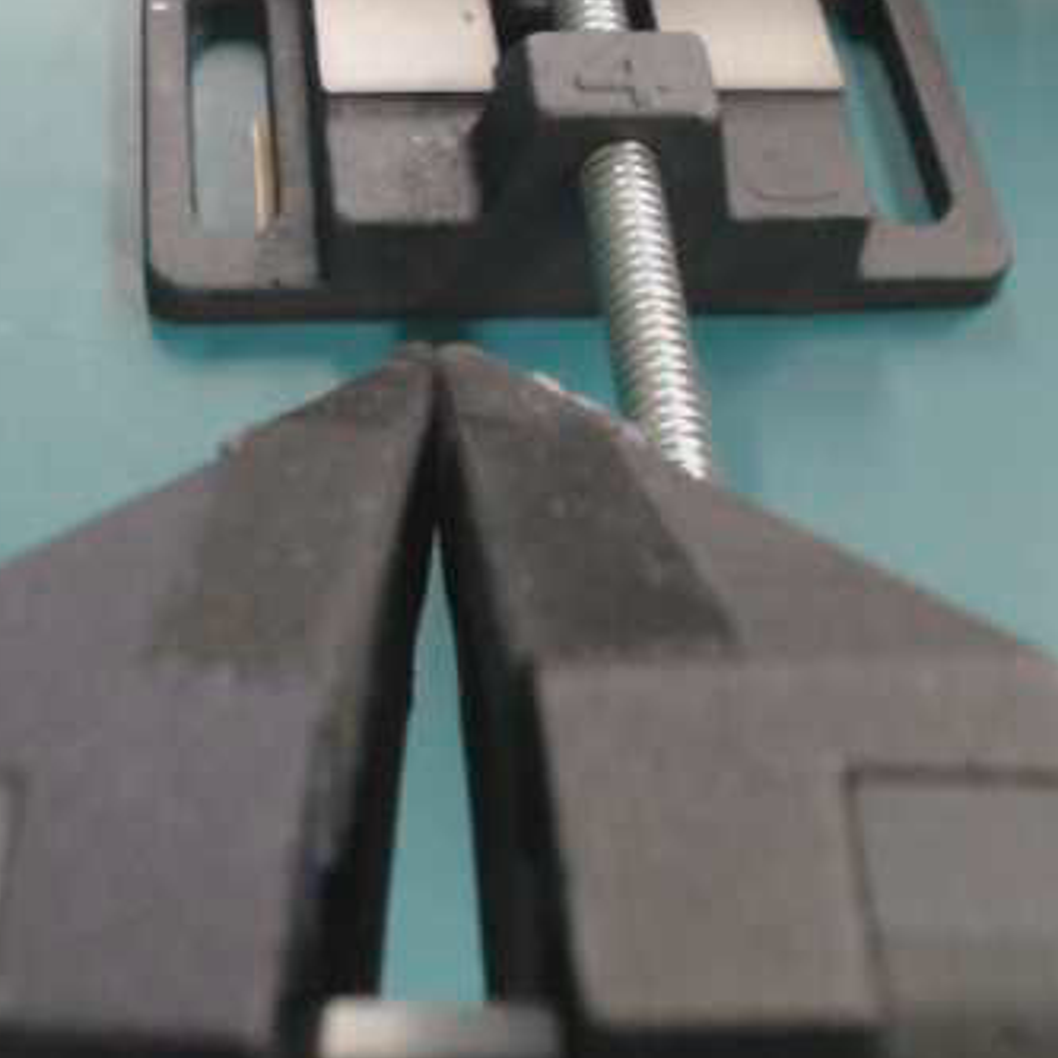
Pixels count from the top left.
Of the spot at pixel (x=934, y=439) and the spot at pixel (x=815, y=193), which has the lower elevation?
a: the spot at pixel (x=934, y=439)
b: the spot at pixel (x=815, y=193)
a
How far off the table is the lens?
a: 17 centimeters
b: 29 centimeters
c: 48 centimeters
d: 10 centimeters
b
